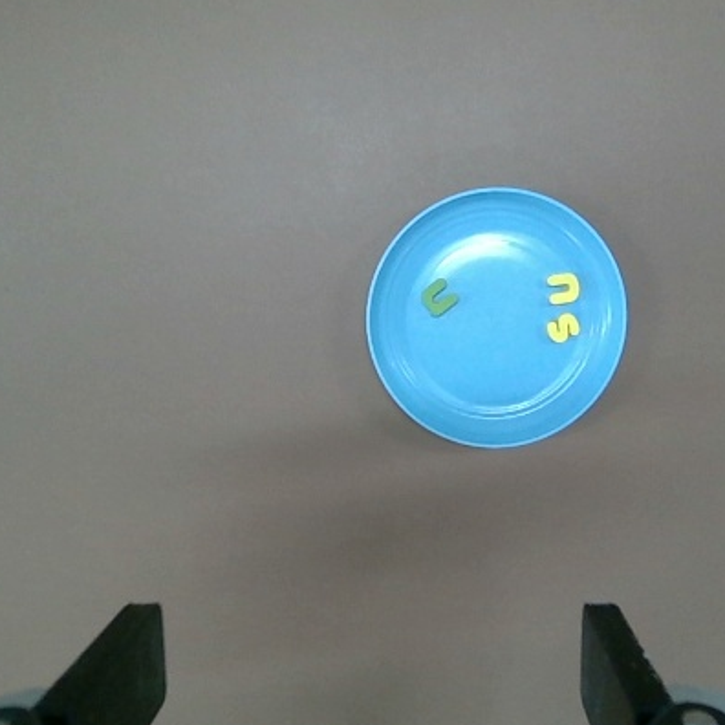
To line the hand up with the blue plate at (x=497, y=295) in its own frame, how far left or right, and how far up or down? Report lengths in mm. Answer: 70 millimeters to the right; 70 millimeters up.
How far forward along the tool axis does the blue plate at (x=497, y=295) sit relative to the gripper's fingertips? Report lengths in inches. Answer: Approx. 15.6 inches.
